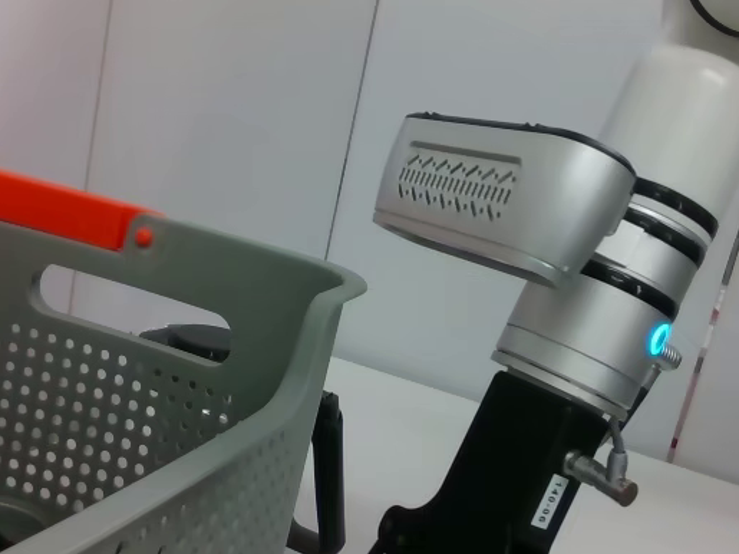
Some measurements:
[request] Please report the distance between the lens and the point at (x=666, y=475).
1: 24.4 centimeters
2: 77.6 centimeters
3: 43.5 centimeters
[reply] 2
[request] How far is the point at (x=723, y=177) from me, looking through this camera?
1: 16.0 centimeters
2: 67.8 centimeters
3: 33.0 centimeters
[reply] 3
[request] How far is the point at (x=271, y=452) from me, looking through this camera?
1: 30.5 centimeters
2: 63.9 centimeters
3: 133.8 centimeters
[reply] 1
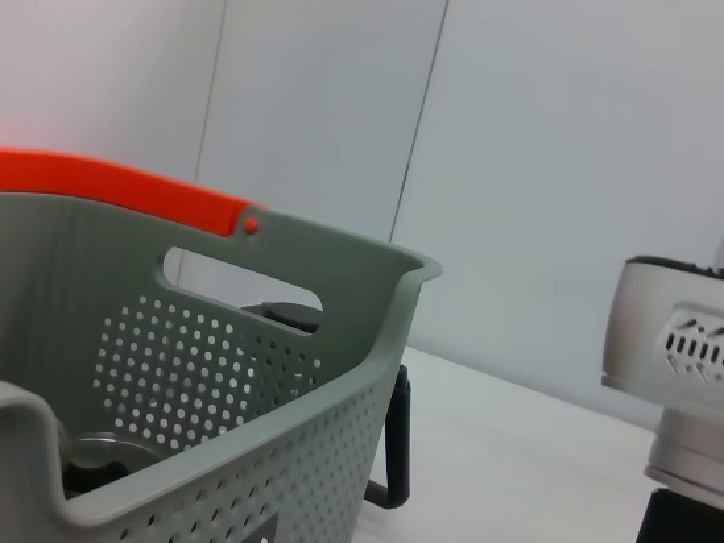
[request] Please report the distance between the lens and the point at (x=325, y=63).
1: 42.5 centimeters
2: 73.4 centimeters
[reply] 2
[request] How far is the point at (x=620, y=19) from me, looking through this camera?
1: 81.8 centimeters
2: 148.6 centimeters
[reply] 1
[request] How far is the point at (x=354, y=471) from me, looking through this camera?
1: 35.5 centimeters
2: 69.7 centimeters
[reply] 1
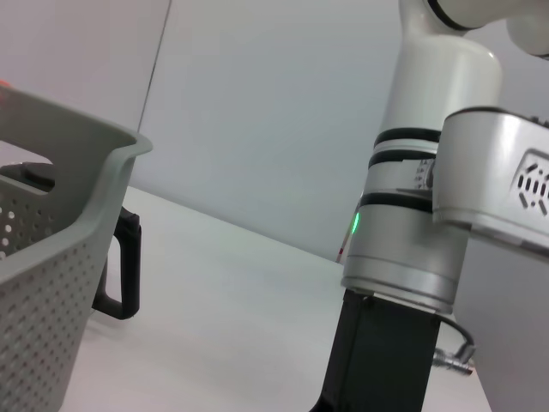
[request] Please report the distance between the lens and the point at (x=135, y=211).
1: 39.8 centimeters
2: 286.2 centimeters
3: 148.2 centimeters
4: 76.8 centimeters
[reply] 4
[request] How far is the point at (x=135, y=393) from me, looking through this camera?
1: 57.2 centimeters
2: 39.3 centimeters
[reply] 2
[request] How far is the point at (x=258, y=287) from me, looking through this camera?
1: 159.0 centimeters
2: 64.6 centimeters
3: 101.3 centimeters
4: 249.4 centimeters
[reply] 2
